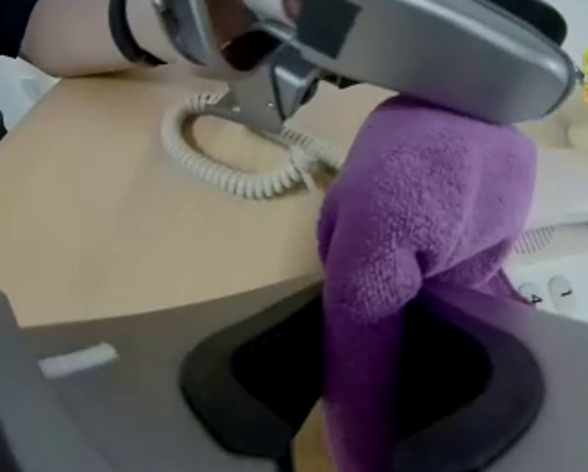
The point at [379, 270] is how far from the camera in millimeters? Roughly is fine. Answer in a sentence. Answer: I'd say 75 mm.
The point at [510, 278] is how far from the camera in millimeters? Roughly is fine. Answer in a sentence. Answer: I'd say 106 mm.
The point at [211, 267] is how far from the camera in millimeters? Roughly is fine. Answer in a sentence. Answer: I'd say 149 mm.
